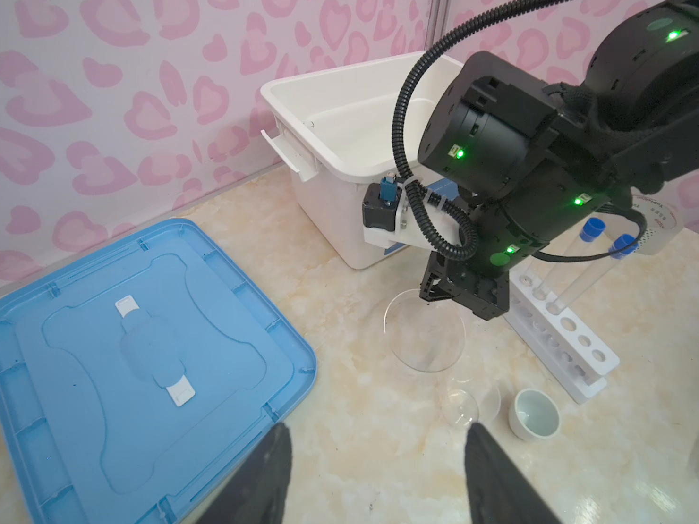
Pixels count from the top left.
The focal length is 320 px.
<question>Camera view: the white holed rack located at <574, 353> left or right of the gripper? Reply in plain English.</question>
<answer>From what I can see, right.</answer>
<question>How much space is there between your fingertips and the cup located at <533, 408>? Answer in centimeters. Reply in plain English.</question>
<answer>Roughly 30.2 cm.</answer>
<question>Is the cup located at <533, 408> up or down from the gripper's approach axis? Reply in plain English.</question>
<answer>Go down.</answer>
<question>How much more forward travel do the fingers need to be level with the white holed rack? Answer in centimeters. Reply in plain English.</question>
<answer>20.1 cm from the fingertips.</answer>
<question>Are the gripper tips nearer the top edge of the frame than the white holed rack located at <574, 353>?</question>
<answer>No.</answer>
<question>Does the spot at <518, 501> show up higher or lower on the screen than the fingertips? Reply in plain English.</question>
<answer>The spot at <518, 501> is lower in the shot.</answer>
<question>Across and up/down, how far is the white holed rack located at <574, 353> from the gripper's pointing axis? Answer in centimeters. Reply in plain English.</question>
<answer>You'd move 22.1 cm right and 15.3 cm down.</answer>
